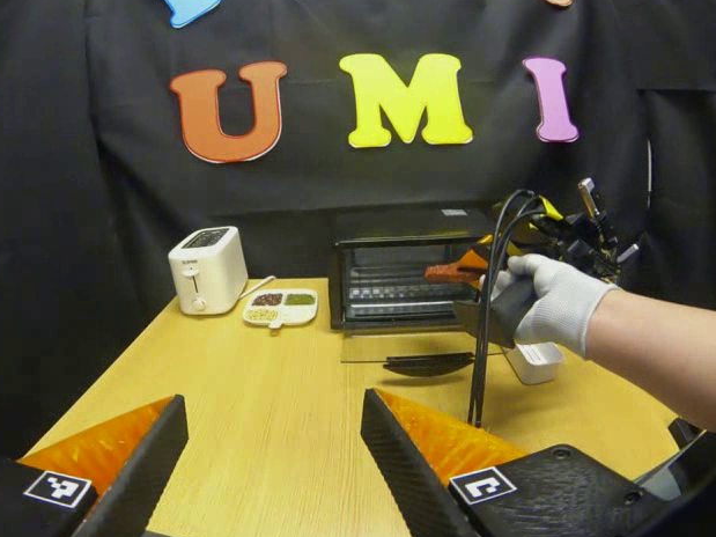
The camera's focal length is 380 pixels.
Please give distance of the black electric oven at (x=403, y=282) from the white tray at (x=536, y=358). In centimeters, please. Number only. 33.1
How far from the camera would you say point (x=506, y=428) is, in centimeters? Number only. 41.6
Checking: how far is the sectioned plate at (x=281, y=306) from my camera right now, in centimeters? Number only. 73.8
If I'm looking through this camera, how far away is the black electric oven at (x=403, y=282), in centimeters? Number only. 75.2
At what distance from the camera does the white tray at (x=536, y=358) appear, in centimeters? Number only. 50.6
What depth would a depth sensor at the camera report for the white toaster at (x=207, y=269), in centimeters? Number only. 67.3
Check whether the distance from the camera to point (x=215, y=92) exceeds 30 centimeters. Yep
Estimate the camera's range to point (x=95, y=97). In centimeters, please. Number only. 67.9
